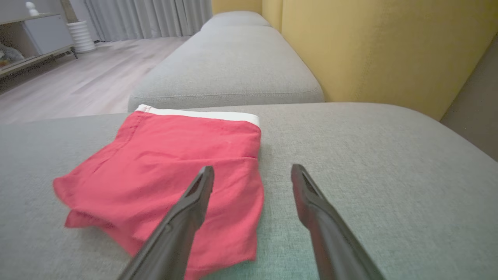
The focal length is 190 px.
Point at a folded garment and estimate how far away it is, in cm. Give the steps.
Pixel: (170, 170)
Edges: (53, 182), (263, 200)
Apparent span = sqrt((263 - 53)**2 + (200 - 182)**2) = 211 px
Actual span ~ 17.4 cm
Depth = focal length * actual span / apparent span = 190 * 17.4 / 211 = 15.7 cm
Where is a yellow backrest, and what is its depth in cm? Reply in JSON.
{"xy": [369, 51], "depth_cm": 42.5}
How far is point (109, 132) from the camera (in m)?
0.28
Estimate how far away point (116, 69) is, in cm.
182.3
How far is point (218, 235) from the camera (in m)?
0.14
